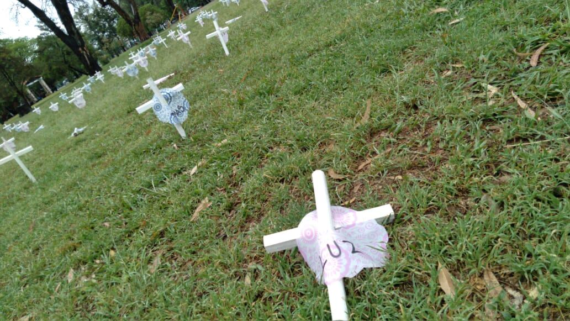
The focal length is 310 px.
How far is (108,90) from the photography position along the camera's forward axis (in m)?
11.1

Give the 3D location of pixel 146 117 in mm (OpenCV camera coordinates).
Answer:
(-2336, -724, 5141)

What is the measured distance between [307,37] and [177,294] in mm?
3952

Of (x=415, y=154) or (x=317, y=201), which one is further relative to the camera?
(x=415, y=154)

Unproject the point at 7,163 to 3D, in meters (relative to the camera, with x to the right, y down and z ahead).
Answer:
(-7.11, 0.08, 7.83)

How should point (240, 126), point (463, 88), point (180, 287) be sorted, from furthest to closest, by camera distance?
point (240, 126) → point (463, 88) → point (180, 287)

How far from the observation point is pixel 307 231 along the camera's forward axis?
4.98ft

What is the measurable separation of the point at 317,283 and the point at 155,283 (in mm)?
1042

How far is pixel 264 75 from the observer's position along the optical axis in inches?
155

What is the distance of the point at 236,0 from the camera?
11445 mm

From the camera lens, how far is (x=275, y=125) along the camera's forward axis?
283 centimetres

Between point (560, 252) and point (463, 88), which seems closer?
point (560, 252)

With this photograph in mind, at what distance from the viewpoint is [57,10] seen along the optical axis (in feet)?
62.2

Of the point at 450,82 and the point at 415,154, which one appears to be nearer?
the point at 415,154

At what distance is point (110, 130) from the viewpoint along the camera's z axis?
5617mm

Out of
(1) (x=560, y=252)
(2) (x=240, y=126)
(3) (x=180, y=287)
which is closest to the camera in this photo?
(1) (x=560, y=252)

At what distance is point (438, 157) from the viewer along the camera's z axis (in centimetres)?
182

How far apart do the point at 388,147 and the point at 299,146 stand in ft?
2.31

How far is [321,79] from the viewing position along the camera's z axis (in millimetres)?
3197

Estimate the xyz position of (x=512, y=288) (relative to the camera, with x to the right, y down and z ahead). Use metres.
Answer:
(0.90, 0.51, 1.21)

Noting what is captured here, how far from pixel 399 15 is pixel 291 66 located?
140 centimetres

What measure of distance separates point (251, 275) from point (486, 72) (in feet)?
6.91

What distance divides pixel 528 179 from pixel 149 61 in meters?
13.4
